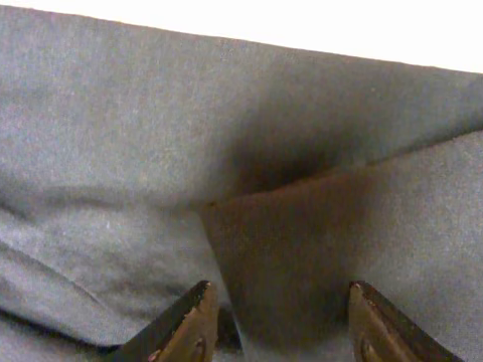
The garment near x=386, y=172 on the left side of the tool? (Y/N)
N
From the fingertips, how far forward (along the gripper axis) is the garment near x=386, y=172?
28 mm
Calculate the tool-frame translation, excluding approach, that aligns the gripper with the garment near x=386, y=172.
35 mm right, then 28 mm up
